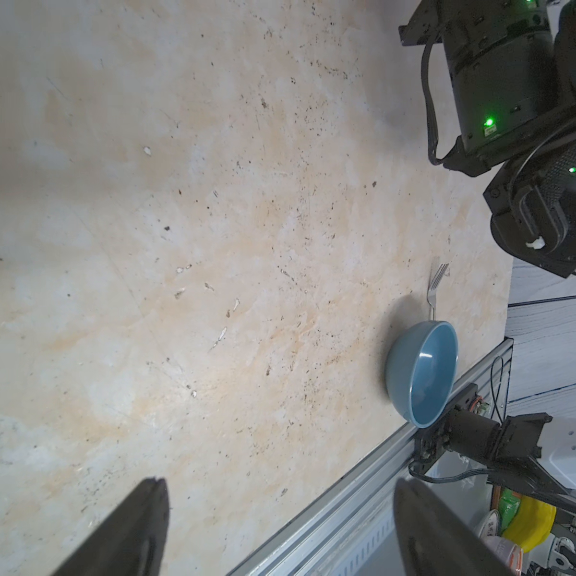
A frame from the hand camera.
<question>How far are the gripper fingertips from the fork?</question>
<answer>40.4 cm, roughly.</answer>
